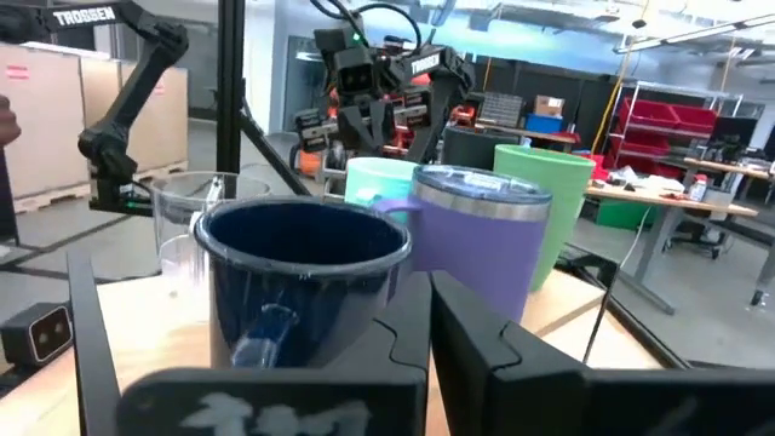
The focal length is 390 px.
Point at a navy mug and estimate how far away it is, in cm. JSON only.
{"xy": [310, 254], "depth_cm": 22.5}
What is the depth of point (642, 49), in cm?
465.5
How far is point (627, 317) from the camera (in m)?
0.615
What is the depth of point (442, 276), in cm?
10.0
